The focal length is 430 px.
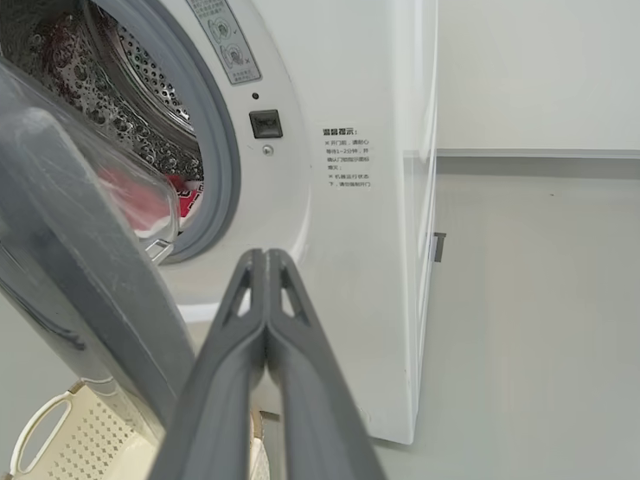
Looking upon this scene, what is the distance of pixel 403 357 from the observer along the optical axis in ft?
1.30

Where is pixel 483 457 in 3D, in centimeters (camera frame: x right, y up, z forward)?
(17.8, -24.1, 52.1)

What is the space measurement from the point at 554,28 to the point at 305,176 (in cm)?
59.8

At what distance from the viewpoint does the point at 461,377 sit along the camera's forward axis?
0.59 metres

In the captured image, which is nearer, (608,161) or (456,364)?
(456,364)

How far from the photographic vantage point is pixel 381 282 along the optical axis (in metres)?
0.33

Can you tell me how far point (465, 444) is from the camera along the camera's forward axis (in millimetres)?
532

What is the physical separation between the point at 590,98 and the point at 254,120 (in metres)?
0.68

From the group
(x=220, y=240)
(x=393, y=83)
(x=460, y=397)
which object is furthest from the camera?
(x=460, y=397)

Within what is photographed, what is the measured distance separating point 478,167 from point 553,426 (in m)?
0.52

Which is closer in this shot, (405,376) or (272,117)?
(272,117)

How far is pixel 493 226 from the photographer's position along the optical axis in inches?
30.92

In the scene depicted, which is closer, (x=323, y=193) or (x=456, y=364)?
(x=323, y=193)

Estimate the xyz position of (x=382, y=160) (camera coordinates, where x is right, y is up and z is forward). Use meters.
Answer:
(0.034, 0.045, 0.253)

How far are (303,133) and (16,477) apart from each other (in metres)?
0.46

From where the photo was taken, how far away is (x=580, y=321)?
0.64m

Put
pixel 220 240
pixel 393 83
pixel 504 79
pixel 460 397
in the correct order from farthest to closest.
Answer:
pixel 504 79, pixel 460 397, pixel 220 240, pixel 393 83

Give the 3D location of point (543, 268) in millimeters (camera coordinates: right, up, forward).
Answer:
(331, -42, 711)

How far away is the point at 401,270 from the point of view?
317mm

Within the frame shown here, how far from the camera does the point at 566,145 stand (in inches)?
31.95

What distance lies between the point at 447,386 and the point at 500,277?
0.21m

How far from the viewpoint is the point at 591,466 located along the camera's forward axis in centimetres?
50.6

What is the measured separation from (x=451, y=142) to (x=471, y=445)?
0.53 metres
